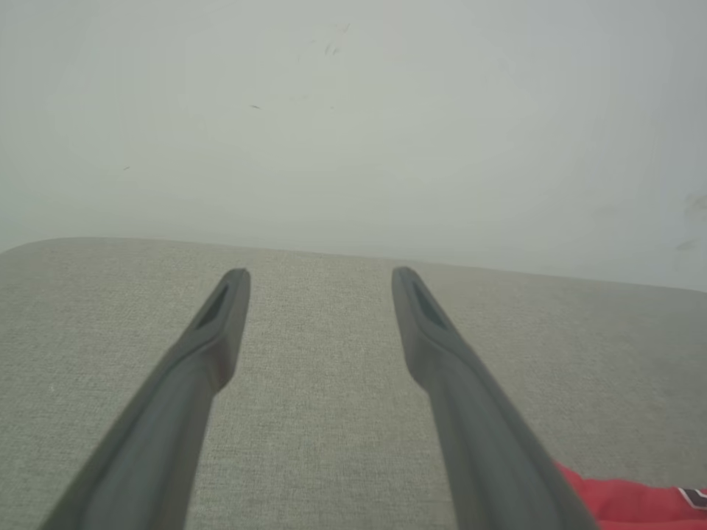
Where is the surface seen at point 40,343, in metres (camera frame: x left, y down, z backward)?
(0.254, 0.064, -0.277)

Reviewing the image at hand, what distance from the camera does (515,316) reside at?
40.7 centimetres

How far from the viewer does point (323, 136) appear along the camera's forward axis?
1.894ft

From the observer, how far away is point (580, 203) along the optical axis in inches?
26.29

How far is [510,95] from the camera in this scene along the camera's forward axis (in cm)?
57.1

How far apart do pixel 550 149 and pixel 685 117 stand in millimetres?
235

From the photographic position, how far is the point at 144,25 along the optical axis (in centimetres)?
48.3

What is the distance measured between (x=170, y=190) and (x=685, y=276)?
1.026 m

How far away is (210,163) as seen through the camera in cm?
58.5

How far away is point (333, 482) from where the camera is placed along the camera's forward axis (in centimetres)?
21.9

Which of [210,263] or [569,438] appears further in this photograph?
[210,263]

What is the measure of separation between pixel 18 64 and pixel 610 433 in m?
0.847

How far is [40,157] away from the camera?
55.9 cm

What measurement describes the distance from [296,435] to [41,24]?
0.659 m

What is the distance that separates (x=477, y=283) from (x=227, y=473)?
0.359 meters

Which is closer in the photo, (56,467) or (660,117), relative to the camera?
(56,467)

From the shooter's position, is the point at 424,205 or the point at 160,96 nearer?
the point at 160,96

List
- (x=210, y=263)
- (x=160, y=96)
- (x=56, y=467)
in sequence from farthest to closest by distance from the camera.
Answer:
(x=160, y=96) > (x=210, y=263) > (x=56, y=467)

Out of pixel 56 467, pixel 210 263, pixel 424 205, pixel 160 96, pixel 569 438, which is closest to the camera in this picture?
pixel 56 467

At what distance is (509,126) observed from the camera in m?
0.593

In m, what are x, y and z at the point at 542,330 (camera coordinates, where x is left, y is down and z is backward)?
(-0.197, 0.068, -0.390)

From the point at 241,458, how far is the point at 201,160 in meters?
0.498

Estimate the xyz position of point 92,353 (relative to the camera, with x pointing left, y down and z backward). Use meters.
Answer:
(0.206, 0.070, -0.275)
